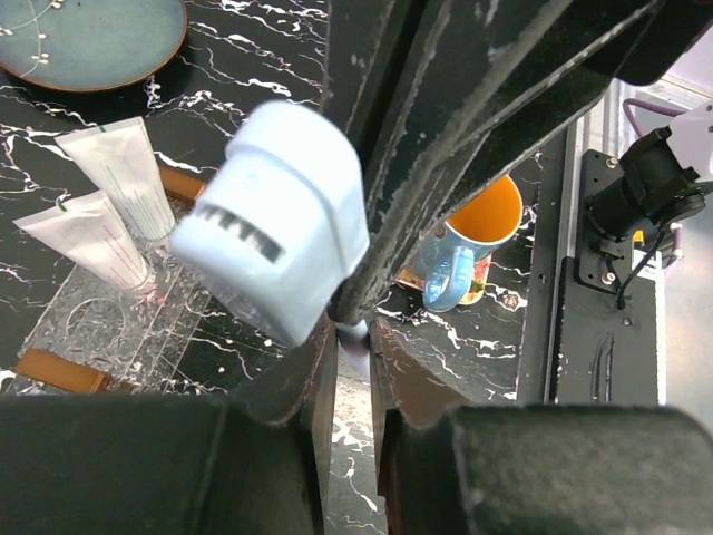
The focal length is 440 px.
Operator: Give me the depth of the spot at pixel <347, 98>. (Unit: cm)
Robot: About 6.4 cm
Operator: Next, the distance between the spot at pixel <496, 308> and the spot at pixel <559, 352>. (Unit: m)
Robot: About 0.084 m
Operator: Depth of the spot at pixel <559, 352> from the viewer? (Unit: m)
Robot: About 0.472 m
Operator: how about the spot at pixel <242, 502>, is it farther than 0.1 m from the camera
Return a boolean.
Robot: False
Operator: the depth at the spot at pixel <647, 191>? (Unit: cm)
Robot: About 43.7 cm
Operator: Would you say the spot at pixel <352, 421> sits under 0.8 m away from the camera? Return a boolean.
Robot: True
